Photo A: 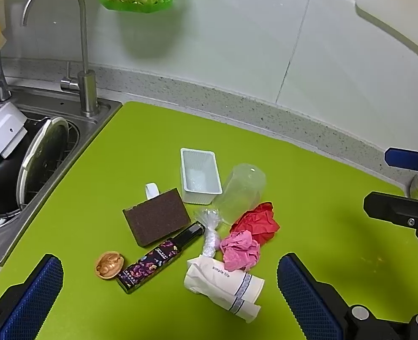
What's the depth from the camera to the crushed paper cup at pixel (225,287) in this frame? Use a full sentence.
As far as I can tell, the crushed paper cup at pixel (225,287) is 11.0 inches from the camera.
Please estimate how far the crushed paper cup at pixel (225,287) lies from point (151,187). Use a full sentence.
A string stretched from the crushed paper cup at pixel (225,287) to point (151,187) would measure 6.3 inches.
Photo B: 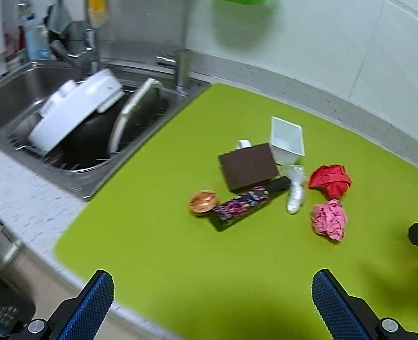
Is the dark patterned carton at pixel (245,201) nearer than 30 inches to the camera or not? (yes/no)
Yes.
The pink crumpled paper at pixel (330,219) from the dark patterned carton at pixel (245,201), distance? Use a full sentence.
distance from the pink crumpled paper at pixel (330,219) to the dark patterned carton at pixel (245,201) is roughly 4.3 inches
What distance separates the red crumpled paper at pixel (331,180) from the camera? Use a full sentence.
The scene depth at the red crumpled paper at pixel (331,180) is 12.4 inches.
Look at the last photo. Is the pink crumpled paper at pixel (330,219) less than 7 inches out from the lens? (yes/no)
No.
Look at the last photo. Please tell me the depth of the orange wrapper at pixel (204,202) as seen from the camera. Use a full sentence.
The distance from the camera to the orange wrapper at pixel (204,202) is 11.4 inches.
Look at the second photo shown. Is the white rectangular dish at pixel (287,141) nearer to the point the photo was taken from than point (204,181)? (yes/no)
No.
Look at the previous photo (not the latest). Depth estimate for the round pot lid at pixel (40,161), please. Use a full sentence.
Looking through the camera, the round pot lid at pixel (40,161) is about 13.9 inches away.
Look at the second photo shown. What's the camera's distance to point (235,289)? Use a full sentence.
From the lens, point (235,289) is about 9.0 inches away.
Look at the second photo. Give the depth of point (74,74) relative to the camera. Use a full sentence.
From where the picture was taken, point (74,74) is about 25.6 inches away.
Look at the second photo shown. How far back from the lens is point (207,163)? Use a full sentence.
The distance from the camera to point (207,163) is 14.1 inches.
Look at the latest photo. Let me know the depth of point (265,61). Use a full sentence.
Along the camera's viewing axis, point (265,61) is 20.7 inches out.
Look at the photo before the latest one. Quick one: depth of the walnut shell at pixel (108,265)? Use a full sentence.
As far as I can tell, the walnut shell at pixel (108,265) is 10.6 inches from the camera.
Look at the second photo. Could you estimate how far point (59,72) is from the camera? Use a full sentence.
Point (59,72) sits 26.9 inches from the camera.
